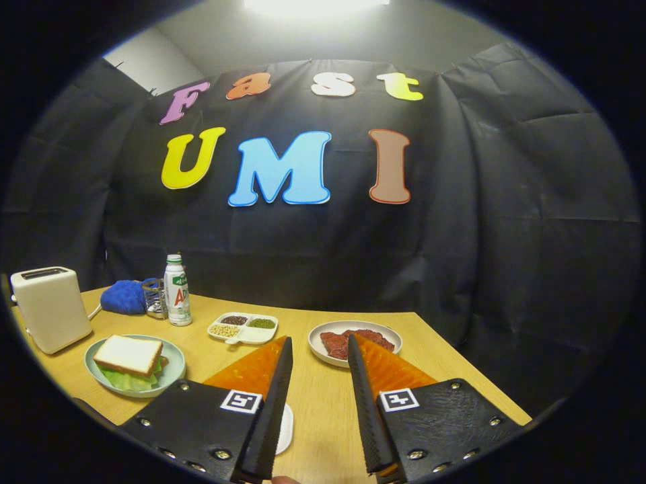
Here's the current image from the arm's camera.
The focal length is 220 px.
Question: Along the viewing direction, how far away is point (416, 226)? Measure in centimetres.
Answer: approximately 70.0 centimetres

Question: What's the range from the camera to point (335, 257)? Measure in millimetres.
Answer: approximately 702 millimetres

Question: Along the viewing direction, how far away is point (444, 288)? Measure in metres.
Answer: approximately 0.665 metres

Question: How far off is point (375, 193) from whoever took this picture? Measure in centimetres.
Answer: approximately 69.4 centimetres

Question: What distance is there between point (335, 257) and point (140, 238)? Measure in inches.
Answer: approximately 32.9 inches

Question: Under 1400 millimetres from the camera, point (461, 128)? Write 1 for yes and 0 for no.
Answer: 1

